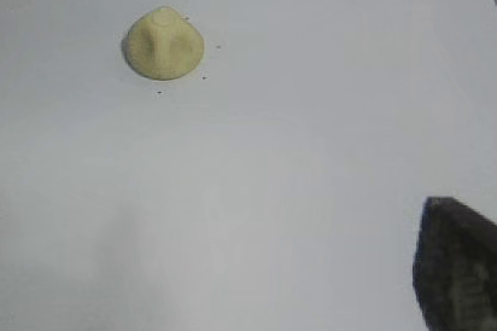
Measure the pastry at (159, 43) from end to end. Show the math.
Physical size ≈ 5.8 cm
Opposite edges: (136, 20), (189, 73)
Size in pixels = √((189 − 136)² + (73 − 20)²) = 75 px
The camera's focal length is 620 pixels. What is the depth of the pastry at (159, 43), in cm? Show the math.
Depth = focal length × physical size / size in pixels = 620 × 5.8 / 75 = 47.9 cm
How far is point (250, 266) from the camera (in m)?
0.375
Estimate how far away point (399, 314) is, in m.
0.354
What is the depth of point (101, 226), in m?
0.395
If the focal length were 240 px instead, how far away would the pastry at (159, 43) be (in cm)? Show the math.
Depth = focal length × physical size / size in pixels = 240 × 5.8 / 75 = 18.6 cm
